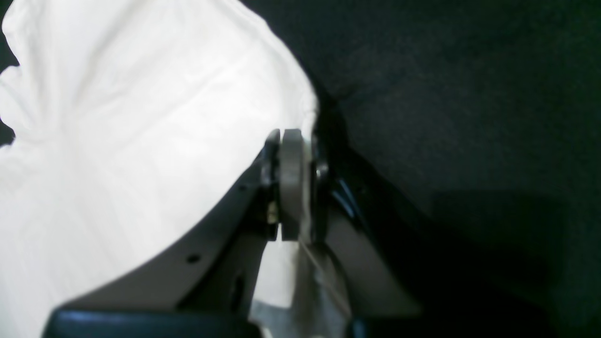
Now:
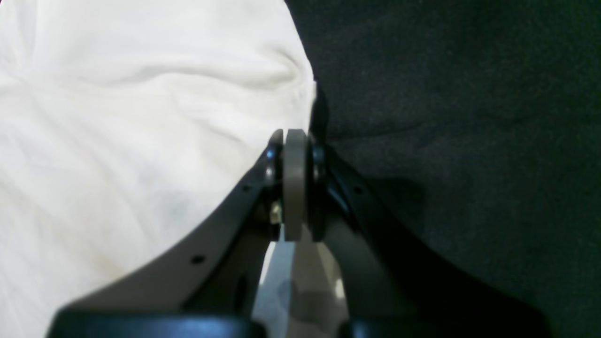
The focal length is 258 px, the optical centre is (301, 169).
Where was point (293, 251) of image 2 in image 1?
hidden
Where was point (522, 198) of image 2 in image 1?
[430, 148]
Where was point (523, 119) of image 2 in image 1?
[402, 73]
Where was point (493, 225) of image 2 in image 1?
[410, 185]
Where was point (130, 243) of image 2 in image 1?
hidden
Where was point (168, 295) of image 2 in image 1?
on the gripper
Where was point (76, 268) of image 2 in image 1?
hidden
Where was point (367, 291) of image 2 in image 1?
on the gripper
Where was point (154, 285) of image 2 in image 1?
on the gripper
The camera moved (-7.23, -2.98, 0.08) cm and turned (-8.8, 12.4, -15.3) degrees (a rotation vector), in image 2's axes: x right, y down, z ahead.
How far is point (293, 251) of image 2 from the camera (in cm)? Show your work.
Match in image 1: hidden, so can't triangulate
Depth by eye ≈ 13.0 cm
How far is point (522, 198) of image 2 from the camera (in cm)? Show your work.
Match in image 1: (430, 148)
Lens distortion: small
Without the rotation = (430, 148) rotated by (8.8, -12.4, 15.3) degrees = (374, 137)
Disparity in x = 374 − 522 = -148 px
Pixels from centre = 374 − 301 = 73 px
Depth = (focal length × move right − pixels from centre × move ahead) / disparity = (258 × (-7.23) − 73 × 0.08) / (-148) = (-1865.34 − 5.84) / (-148) = -1871.18 / (-148) = 12.6 cm
